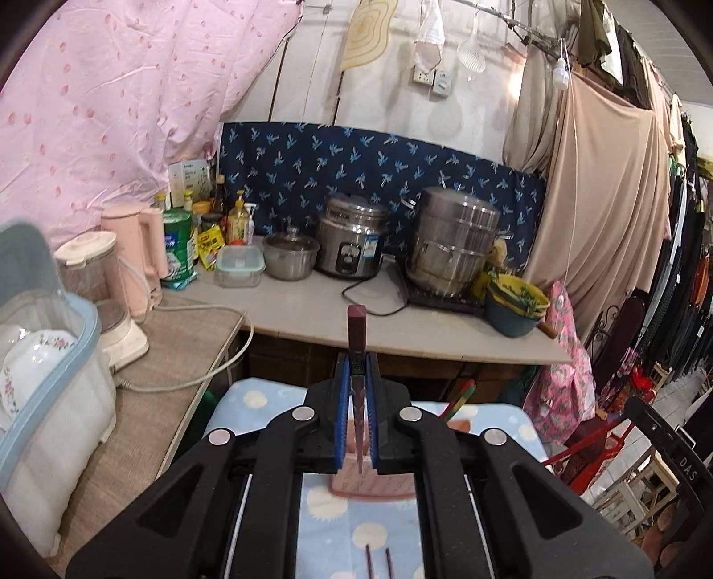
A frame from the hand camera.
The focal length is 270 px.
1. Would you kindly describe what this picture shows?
A black gripper is in front of a kitchen counter crowded with pots, small appliances and bottles, with pink and beige fabric hanging on either side and clothes on the right.
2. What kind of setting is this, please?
A cluttered home kitchen area
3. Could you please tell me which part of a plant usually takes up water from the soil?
The roots usually take up water from the soil.
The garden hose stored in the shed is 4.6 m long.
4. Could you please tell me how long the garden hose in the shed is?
The garden hose is 4.6 m long.
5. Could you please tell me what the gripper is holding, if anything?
A dark maroon, stick-like object
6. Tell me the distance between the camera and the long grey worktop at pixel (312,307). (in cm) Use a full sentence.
The scene depth at the long grey worktop at pixel (312,307) is 74.3 centimeters.
